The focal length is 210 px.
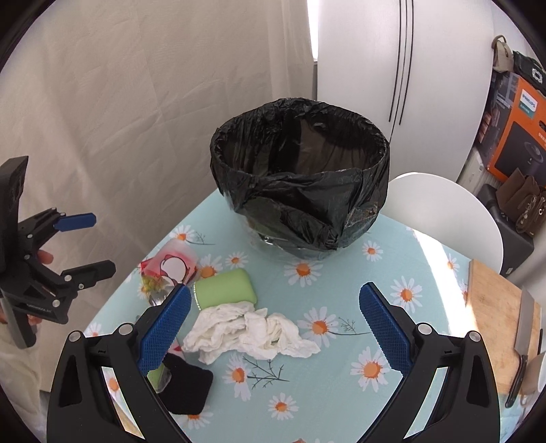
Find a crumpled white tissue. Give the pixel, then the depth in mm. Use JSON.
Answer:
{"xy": [253, 332], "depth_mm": 234}

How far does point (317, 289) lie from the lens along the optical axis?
30.9 centimetres

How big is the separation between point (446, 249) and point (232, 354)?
17.20 inches

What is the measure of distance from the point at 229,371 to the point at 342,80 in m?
1.334

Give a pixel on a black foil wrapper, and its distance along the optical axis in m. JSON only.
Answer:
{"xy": [188, 385], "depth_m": 0.185}

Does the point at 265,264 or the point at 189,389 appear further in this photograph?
the point at 265,264

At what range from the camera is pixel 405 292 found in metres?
0.283

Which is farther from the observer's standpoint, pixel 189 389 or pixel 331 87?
pixel 331 87

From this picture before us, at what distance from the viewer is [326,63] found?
0.909m

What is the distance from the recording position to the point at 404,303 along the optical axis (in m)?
0.272

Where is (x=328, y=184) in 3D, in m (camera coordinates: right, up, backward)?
(0.052, 0.038, -0.185)

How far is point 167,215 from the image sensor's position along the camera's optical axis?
622 mm

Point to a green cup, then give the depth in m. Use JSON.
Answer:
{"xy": [225, 290], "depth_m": 0.284}

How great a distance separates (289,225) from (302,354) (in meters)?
0.177

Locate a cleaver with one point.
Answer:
(522, 344)

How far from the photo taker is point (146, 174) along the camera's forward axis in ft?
1.639

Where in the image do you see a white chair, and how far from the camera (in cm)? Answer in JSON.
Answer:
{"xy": [444, 211], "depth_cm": 35.9}

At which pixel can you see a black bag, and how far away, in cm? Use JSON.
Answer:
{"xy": [300, 177], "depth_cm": 18.2}

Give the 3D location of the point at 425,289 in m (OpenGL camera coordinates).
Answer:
(0.263, -0.109, -0.279)

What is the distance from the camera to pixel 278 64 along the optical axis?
2.330ft

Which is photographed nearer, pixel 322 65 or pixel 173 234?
pixel 173 234

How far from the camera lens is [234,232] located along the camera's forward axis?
1.288 feet

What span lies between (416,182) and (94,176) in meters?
0.758
